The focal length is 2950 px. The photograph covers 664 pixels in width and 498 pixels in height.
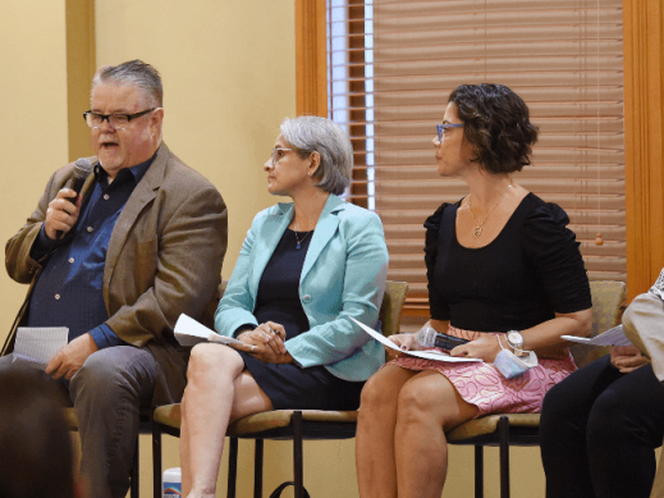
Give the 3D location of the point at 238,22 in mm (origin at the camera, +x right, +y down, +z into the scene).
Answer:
(-358, -867, 11308)

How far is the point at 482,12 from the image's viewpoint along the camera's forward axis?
1051cm

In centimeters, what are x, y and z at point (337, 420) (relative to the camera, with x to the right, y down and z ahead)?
(1, 49, 835)

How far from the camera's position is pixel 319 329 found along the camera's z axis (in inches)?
334

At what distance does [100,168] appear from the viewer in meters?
9.57

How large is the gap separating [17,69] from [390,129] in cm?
163

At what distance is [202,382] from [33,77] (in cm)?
346

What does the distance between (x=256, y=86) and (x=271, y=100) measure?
0.28ft

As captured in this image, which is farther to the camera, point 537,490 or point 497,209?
point 537,490

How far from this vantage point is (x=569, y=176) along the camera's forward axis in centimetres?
1024

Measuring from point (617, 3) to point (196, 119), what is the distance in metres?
2.02

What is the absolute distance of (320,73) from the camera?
1096cm

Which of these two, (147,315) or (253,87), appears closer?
(147,315)

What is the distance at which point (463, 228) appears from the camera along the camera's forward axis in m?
8.53

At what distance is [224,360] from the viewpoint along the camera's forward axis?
8405 millimetres

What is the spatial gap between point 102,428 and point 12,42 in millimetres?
3391

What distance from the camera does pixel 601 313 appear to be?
8429mm

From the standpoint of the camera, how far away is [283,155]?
29.5ft

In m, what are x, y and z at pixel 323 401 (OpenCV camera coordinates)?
(-0.03, 0.44, 8.52)

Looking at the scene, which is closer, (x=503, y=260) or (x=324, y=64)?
(x=503, y=260)

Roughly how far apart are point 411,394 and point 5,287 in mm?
4213
